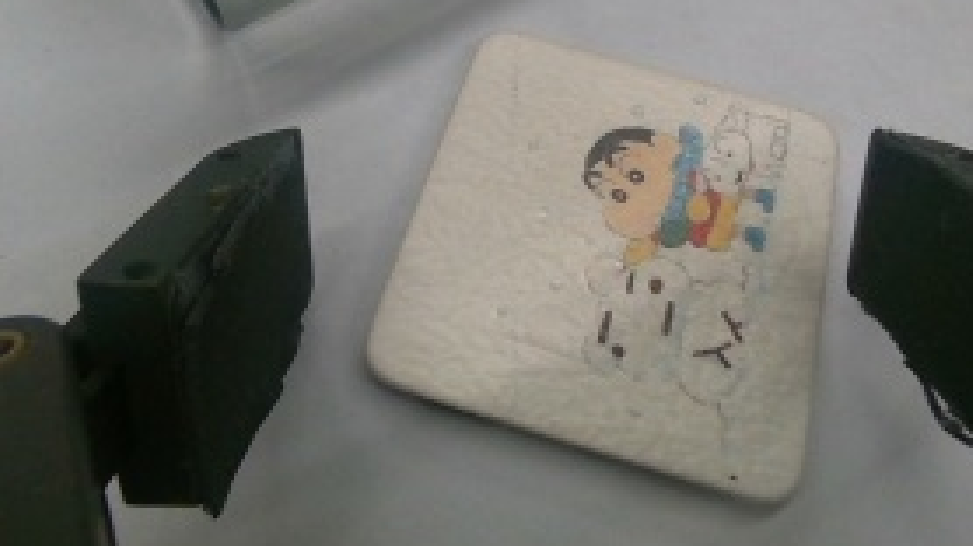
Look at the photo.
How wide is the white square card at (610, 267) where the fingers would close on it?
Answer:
Width-wise, the white square card at (610, 267) comes in at 2.3 in.
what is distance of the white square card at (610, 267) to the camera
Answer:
Relative to the camera, the white square card at (610, 267) sits at a depth of 4.2 in.
